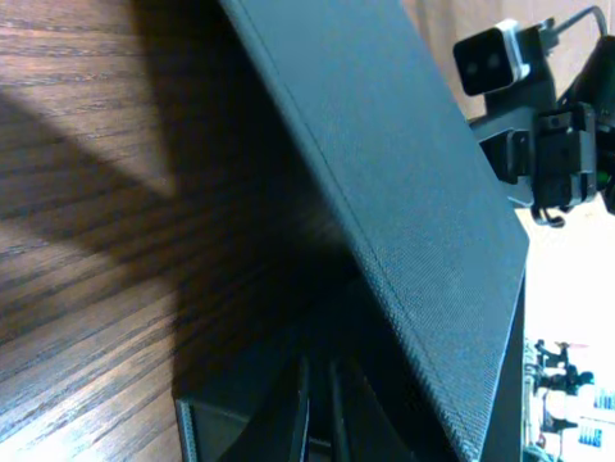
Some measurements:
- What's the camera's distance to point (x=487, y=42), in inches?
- 11.0 in.
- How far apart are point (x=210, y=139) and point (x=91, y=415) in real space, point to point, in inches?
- 3.2 in.
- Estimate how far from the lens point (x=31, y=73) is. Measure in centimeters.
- 8.7 cm.
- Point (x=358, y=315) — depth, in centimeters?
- 17.4 cm.
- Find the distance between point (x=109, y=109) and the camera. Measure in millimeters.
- 102 mm.
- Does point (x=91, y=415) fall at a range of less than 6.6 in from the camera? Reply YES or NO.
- YES.
